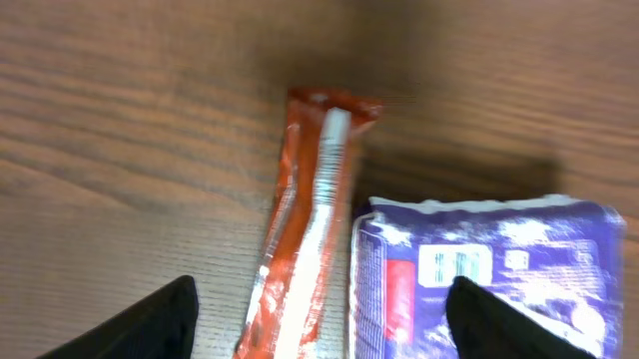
[request] After a horizontal flip of the picture, which one should I tell a viewer is the leftmost, the orange-red packet at column 304, row 229 or the purple packet at column 479, row 269?
[reply] the purple packet
[request] After swapping the positions of the purple packet at column 479, row 269 and the orange-red packet at column 304, row 229 in an editor, which side of the orange-red packet at column 304, row 229 is the purple packet at column 479, row 269 on, left or right?
[reply] left
